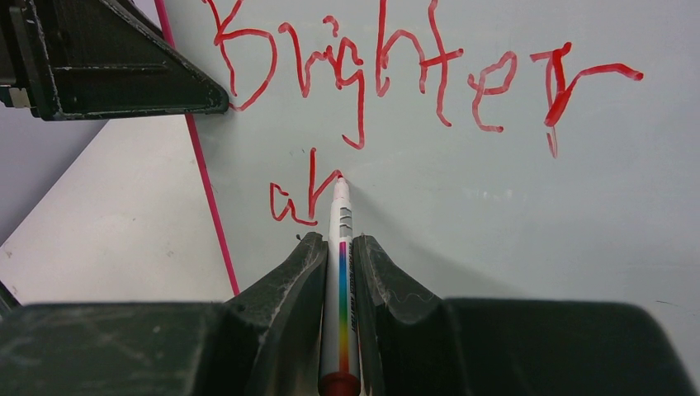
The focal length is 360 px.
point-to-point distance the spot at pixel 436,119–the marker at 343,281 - 8.9 cm.
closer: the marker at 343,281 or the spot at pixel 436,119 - The marker at 343,281.
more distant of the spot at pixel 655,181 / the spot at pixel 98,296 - The spot at pixel 98,296.
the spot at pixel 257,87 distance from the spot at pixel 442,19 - 10.2 cm.
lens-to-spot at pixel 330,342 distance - 9.7 cm.
